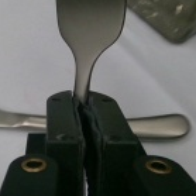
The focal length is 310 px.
Could you estimate how far the metal fork near <89, 2> is from the camera?
a) 401 millimeters b) 38 millimeters c) 84 millimeters d) 184 millimeters
-> c
I want to know how far the spot at <78, 124> is from the camera.
a) 46 millimeters b) 83 millimeters
-> b
Does the spot at <85, 178> or the spot at <193, 76> sit farther from the camera?
a) the spot at <85, 178> b) the spot at <193, 76>
-> b
what is the distance from camera to the spot at <14, 78> minus the distance to the spot at <106, 144>
a) 36 millimeters b) 151 millimeters c) 74 millimeters
-> b
Compare the depth of the spot at <120, 188> and the spot at <28, 78>; which is closer to the camera?
a) the spot at <28, 78> b) the spot at <120, 188>
-> b
What is the true 3D distance from the spot at <78, 124> to the metal fork near <89, 2>?
a) 55 millimeters b) 34 millimeters c) 20 millimeters d) 12 millimeters
-> b
What distance separates the spot at <106, 144> from the spot at <120, 188>? No need to be exact.
-> 11 millimeters
